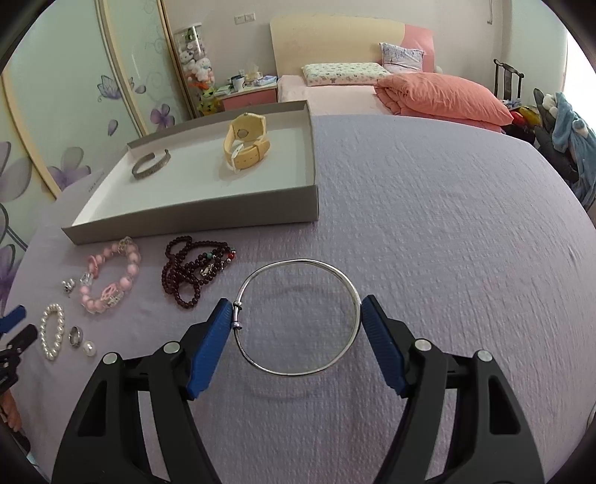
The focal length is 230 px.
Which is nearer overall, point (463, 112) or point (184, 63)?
point (463, 112)

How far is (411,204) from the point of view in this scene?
18.1 centimetres

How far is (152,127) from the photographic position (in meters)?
1.255

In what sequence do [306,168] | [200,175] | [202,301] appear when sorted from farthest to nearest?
1. [200,175]
2. [306,168]
3. [202,301]

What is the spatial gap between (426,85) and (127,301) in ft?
4.074

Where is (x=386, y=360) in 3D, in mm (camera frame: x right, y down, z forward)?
(34, 46, 76)

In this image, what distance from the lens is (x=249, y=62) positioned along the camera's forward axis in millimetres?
1536

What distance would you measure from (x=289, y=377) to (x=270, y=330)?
31 millimetres

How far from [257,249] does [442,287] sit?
0.446 feet

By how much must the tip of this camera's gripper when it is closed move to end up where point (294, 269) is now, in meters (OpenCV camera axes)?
(-0.003, -0.018, 0.026)

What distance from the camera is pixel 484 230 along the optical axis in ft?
0.507

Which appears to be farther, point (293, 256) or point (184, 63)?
point (184, 63)

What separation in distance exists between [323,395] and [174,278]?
131 mm

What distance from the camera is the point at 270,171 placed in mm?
226

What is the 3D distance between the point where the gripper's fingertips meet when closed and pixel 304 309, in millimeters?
9

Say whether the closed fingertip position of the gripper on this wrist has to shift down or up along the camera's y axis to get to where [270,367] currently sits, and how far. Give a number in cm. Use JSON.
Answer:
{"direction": "down", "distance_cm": 3.5}

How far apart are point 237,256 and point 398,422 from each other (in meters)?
0.154

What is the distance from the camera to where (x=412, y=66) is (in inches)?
54.37

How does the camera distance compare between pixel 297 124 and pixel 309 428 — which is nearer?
pixel 309 428

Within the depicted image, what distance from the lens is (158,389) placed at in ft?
0.162

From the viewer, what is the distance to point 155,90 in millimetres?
1205

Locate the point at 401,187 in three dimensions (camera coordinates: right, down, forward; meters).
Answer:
(0.098, -0.052, 0.196)

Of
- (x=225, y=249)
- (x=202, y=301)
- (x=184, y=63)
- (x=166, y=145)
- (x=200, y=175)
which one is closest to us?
(x=202, y=301)

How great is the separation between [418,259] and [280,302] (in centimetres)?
10.1

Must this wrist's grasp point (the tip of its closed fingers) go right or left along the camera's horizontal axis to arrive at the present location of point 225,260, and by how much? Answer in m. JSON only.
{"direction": "left", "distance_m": 0.053}

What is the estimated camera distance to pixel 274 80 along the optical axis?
5.079 feet

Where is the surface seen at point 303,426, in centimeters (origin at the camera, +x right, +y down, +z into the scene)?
(0.3, 9.8, 9.3)
